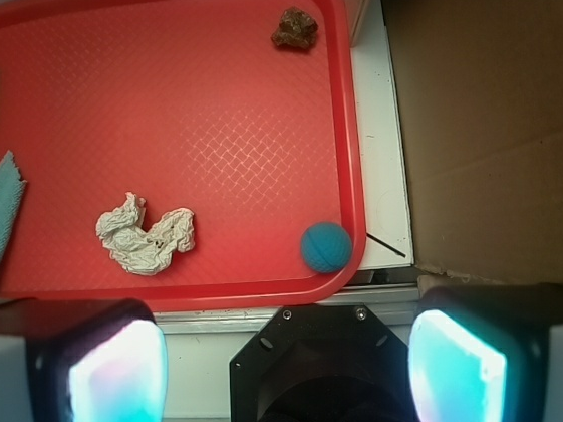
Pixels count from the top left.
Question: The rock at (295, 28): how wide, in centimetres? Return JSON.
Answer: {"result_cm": 3.7}

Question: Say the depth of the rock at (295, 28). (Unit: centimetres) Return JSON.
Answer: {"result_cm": 29.0}

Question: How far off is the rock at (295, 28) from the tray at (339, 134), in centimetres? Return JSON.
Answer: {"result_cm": 10.2}

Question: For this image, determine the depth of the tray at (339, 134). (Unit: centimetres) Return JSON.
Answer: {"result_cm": 29.1}

